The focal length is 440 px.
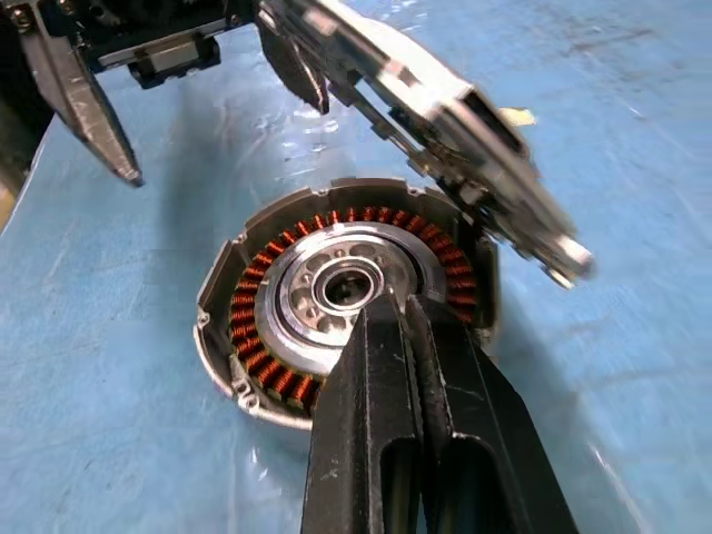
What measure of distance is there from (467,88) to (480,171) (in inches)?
0.62

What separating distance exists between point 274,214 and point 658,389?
0.129m

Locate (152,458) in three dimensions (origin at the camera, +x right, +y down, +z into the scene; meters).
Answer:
(-0.062, 0.060, 0.137)

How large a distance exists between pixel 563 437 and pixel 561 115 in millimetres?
168

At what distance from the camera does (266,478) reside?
0.422ft

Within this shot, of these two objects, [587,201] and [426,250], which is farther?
[587,201]

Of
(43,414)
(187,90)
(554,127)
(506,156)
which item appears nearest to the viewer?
(506,156)

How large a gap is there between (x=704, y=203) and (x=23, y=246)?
0.308 meters

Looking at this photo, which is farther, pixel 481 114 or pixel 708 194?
pixel 708 194

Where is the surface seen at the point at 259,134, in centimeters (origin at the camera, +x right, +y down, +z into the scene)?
(-5.1, -7.7, 24.9)

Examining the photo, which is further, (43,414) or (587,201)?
(587,201)

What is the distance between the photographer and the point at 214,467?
0.133 m

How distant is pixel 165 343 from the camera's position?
16.5 centimetres

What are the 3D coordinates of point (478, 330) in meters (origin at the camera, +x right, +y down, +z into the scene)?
(0.033, 0.016, 0.113)

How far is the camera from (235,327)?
12.4cm

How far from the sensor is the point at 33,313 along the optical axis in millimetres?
186

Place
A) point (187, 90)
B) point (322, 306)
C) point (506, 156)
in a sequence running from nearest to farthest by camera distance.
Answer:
1. point (506, 156)
2. point (322, 306)
3. point (187, 90)

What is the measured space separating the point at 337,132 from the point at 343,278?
135 millimetres

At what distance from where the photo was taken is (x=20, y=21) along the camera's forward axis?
0.450 feet

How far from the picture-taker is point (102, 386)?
0.157m

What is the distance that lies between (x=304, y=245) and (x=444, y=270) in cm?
4.3

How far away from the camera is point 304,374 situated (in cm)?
11.1

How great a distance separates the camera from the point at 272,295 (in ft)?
0.415
